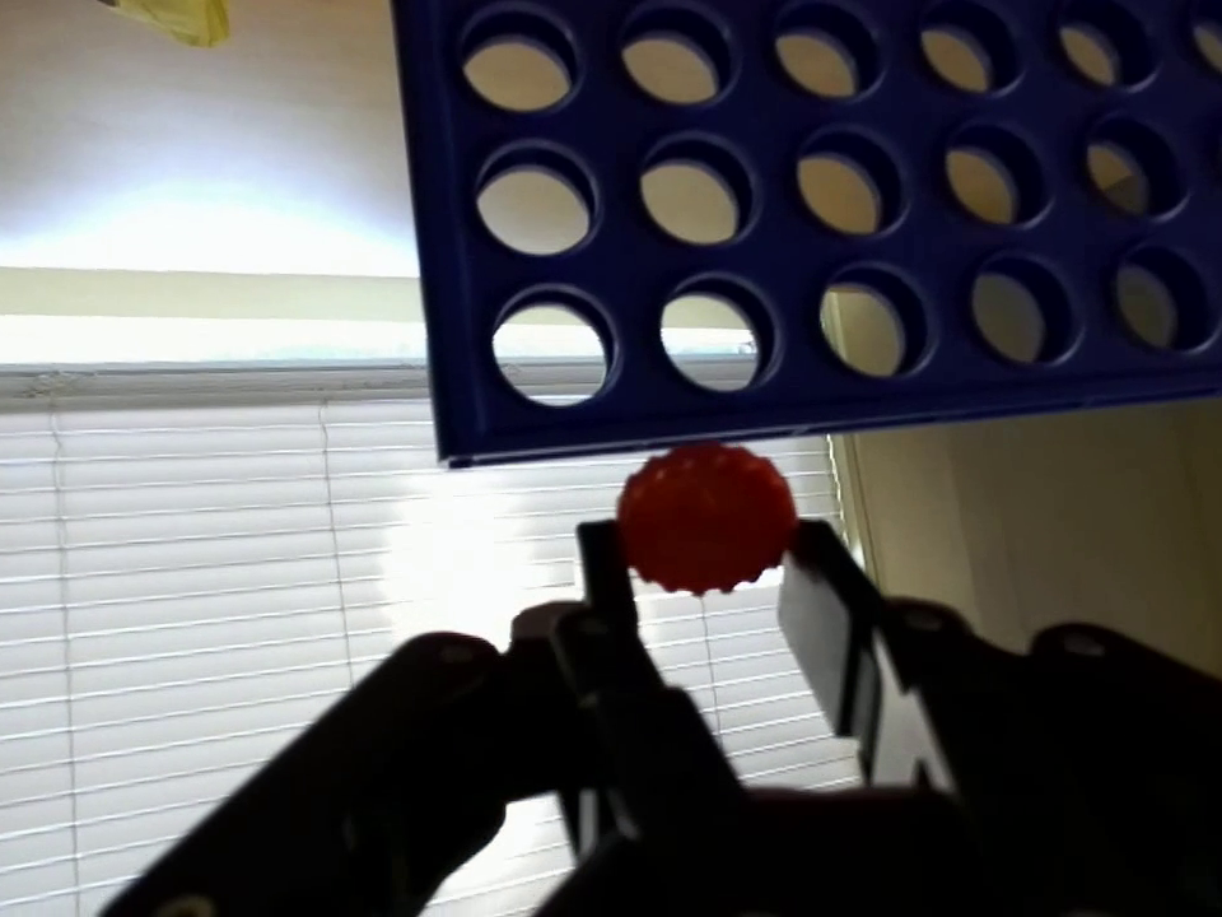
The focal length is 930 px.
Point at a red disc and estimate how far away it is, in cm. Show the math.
Location: (707, 501)
Opposite edges: (621, 532), (793, 504)
Size in pixels = √((793 - 621)² + (532 - 504)²) = 174 px
True size ≈ 2.9 cm
Depth = focal length × true size / size in pixels = 930 × 2.9 / 174 = 15.5 cm
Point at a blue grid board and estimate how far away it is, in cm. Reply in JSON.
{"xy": [1176, 106], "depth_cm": 22.0}
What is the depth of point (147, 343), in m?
0.755
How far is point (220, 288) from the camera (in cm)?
75.9
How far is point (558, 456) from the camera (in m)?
0.199
